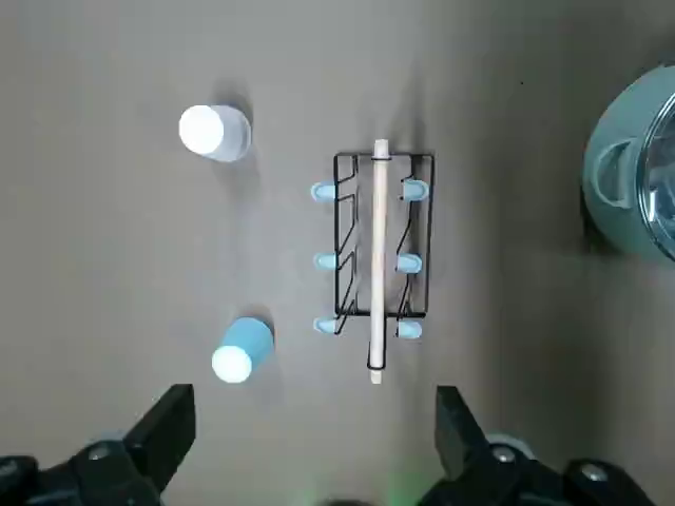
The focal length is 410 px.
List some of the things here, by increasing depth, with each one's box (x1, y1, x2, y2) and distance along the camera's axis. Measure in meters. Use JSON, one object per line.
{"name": "white cup", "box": [179, 105, 252, 162], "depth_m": 0.488}
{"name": "blue cup", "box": [212, 317, 274, 384], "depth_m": 0.565}
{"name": "black wire cup rack", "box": [312, 152, 436, 338], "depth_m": 0.588}

